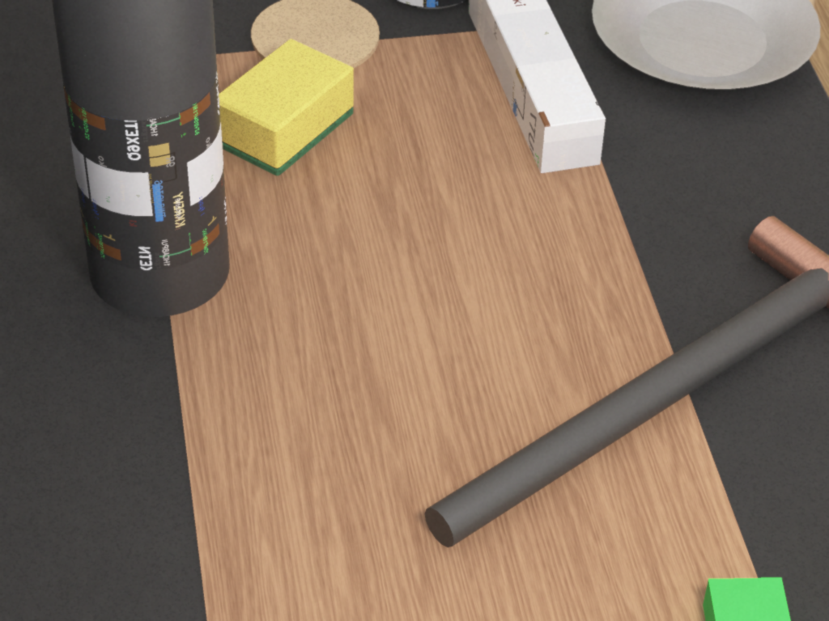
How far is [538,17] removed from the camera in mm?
1337

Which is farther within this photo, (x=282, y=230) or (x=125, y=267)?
(x=282, y=230)

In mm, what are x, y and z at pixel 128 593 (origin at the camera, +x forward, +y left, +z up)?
(1030, 154, -152)

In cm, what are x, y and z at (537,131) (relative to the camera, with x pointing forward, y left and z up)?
(127.3, -8.1, 11.9)

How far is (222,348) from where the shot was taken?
116.0cm

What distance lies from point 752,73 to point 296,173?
1.092 ft

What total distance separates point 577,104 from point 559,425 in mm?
268

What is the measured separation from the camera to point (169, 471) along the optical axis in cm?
109.2

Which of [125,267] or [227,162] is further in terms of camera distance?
[227,162]

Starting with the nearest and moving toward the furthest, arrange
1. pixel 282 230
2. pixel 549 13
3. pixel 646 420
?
pixel 646 420
pixel 282 230
pixel 549 13

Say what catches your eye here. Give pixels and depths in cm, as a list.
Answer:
- sponge (285, 106): 126.2 cm
- box (542, 82): 128.5 cm

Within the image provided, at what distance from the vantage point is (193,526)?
1064 mm

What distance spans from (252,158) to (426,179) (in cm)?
11.7

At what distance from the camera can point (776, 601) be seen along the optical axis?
1.006 metres

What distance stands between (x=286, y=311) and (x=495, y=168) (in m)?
0.192

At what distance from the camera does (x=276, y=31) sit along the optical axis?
1380 millimetres

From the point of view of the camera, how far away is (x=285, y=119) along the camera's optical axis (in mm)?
1252

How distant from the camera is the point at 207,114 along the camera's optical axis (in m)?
1.097
